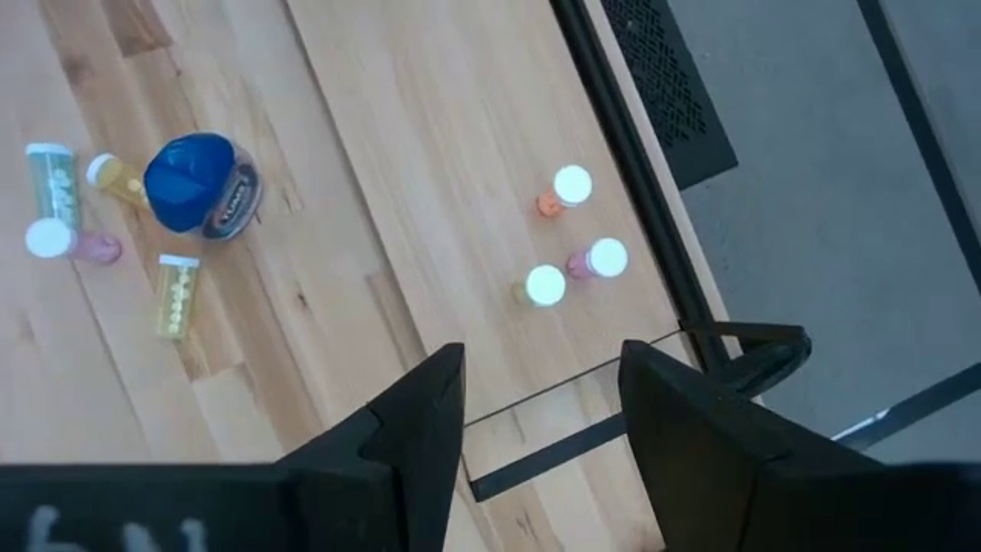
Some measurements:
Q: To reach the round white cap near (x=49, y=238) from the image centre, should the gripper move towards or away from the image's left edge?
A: towards
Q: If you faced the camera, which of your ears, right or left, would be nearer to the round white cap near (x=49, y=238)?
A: right
